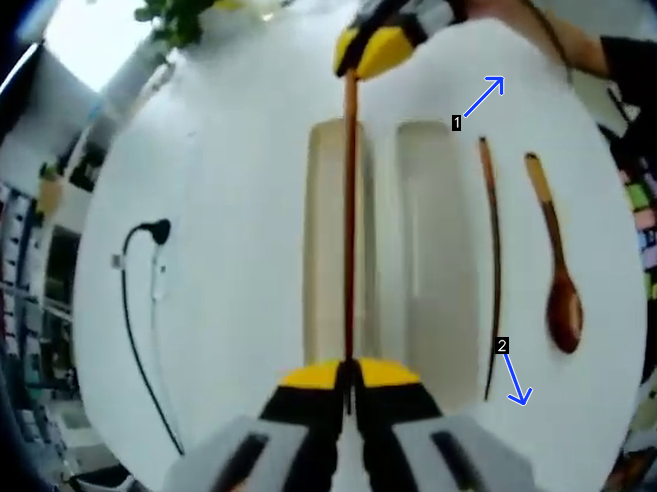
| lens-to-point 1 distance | 20.0 centimetres. |
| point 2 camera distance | 12.1 centimetres. |
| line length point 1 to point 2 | 35.8 centimetres. |
